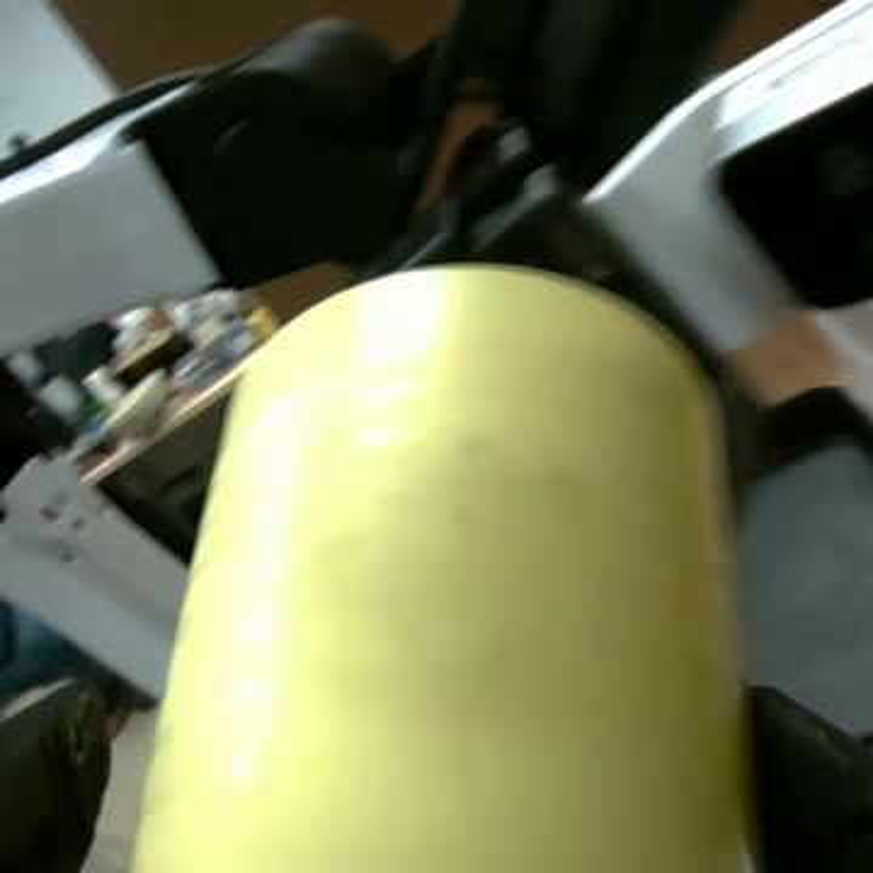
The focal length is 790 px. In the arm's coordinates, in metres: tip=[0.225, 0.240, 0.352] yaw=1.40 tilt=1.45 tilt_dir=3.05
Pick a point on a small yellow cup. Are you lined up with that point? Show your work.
Small yellow cup: at (452, 558)
Spot straight below the gripper: (417, 723)
Gap right in the image: about 0.016 m
Gap up in the image: about 0.001 m
Image right, in the arm's axes = (cos(yaw), sin(yaw)) = (cos(1.40), sin(1.40)) = (0.170, 0.985)
Image up, in the arm's axes = (-sin(yaw), cos(yaw)) = (-0.985, 0.170)
Move = gap right * image right + gap up * image up = 0.016 * (0.170, 0.985) + 0.001 * (-0.985, 0.170) = (0.002, 0.016) m
Goal = tip + move = (0.225, 0.240) + (0.002, 0.016) = (0.227, 0.256) m
Length of the move = sqrt(0.002^2 + 0.016^2) = 0.016 m
Lined up (within 0.02 m)? 0.016 < 0.02, so yes
